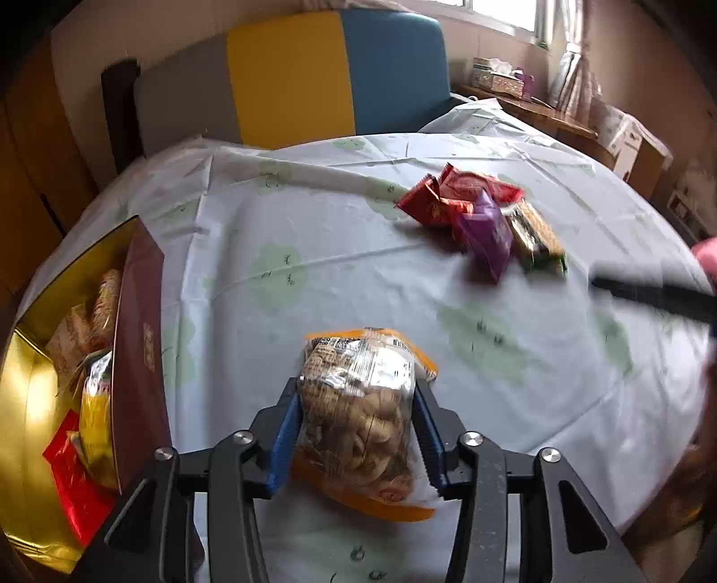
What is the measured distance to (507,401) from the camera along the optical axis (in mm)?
132

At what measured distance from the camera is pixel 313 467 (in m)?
0.10

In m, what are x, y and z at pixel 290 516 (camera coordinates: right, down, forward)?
(-0.031, 0.096, 0.102)

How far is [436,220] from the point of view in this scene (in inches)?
8.42

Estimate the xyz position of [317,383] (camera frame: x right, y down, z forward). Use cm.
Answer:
(-1.4, 2.6, 10.2)

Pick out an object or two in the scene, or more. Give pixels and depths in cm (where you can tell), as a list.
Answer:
- green-edged cracker pack [538, 237]: 19.6 cm
- worktop [341, 278]: 19.1 cm
- purple packet [486, 233]: 17.4 cm
- gold-lined box [27, 403]

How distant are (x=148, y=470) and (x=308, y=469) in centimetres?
6.6

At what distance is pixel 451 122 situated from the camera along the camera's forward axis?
691mm

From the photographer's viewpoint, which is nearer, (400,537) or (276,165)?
(400,537)

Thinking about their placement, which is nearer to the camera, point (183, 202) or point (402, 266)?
point (402, 266)

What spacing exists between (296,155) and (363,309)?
286mm

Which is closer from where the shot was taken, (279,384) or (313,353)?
(313,353)

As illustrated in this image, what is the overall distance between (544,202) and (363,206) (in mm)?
236

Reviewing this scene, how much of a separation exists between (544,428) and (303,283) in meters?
0.18

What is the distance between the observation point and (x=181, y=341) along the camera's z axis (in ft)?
0.55

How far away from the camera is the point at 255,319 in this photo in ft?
0.56

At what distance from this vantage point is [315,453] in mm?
95

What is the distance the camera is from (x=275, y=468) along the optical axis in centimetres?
6.8
